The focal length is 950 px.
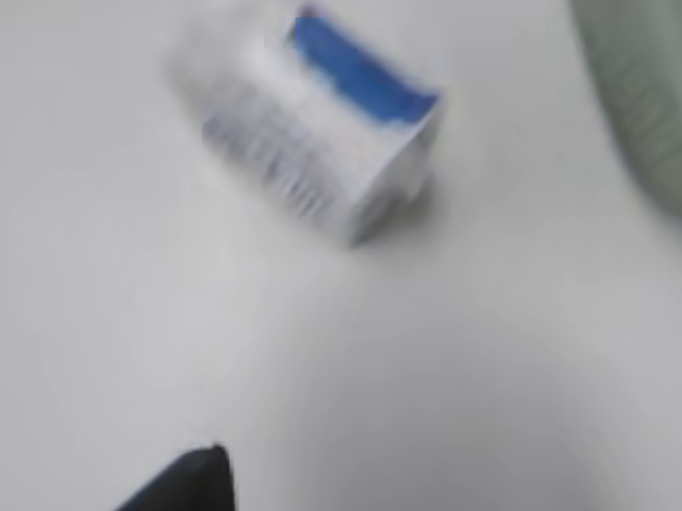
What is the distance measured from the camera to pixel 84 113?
1.151 feet

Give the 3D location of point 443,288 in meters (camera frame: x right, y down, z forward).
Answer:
(0.037, 0.012, 0.346)

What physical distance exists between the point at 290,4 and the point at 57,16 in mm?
126

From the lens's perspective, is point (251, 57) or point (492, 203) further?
point (492, 203)

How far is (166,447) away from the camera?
1.096ft

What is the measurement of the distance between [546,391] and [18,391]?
181 millimetres

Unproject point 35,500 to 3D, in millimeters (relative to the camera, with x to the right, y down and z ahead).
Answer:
(-99, 81, 330)

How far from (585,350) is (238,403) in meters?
0.13

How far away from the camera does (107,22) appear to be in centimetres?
35.7

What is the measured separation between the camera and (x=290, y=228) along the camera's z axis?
0.35 metres

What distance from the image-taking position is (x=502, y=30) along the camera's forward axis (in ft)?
1.19

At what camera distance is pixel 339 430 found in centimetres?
33.6

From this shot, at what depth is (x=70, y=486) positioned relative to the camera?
331 mm

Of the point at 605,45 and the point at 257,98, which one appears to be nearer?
the point at 257,98

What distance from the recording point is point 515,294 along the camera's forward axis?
1.137ft

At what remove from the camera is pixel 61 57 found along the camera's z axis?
354 millimetres

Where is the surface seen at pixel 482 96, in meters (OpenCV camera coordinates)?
(0.054, -0.060, 0.359)

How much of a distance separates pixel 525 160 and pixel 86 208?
6.23 inches

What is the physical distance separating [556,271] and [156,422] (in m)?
0.15

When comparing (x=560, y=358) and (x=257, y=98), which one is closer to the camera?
(x=257, y=98)

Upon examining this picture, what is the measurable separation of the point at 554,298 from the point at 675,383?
0.06 metres
